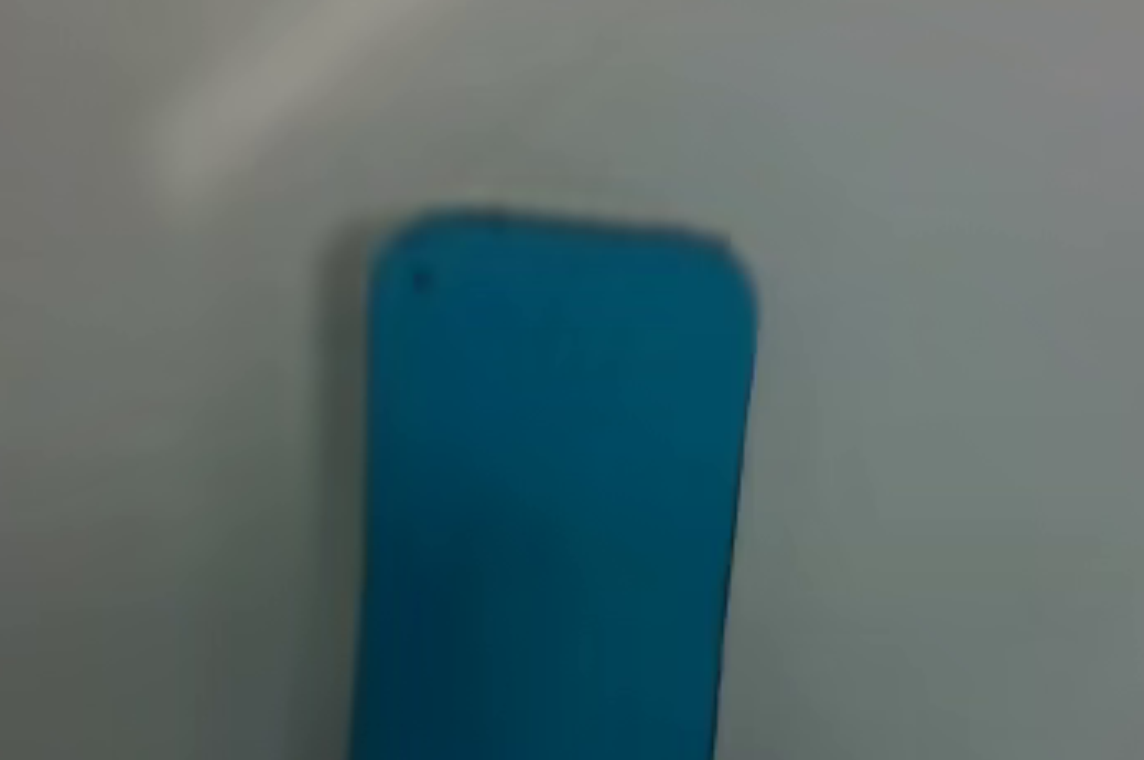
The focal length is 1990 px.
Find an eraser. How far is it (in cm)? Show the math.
Location: (550, 599)
Edges: (362, 589), (724, 624)
Size in pixels = sqrt((724 - 362)**2 + (624 - 589)**2) = 364 px
Real size ~ 4.6 cm
Depth = focal length * real size / size in pixels = 1990 * 4.6 / 364 = 25.1 cm
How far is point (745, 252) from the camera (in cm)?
25.4
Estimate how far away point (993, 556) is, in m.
0.27
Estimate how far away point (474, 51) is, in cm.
24.7
